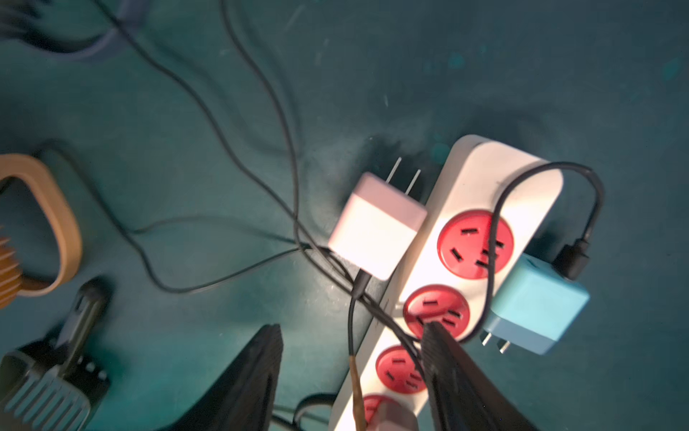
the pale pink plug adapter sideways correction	Right: 0.5 inches
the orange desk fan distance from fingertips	10.3 inches
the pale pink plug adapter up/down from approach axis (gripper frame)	Up: 1.0 inches
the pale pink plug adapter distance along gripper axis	1.8 inches
